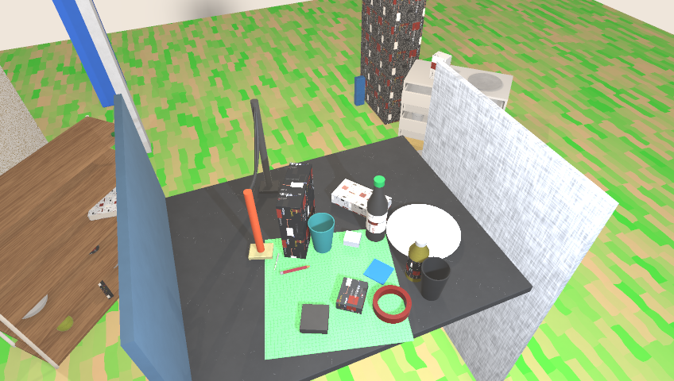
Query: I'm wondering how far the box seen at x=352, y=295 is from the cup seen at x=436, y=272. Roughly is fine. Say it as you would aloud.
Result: twenty-three centimetres
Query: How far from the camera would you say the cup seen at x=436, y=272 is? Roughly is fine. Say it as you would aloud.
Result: one hundred twelve centimetres
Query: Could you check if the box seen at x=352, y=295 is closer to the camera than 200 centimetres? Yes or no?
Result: yes
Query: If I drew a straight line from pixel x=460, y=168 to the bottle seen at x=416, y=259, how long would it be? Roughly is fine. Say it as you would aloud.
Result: fifty-seven centimetres
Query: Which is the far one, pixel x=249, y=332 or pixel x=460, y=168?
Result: pixel x=460, y=168
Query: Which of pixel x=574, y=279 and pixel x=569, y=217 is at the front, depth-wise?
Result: pixel x=569, y=217
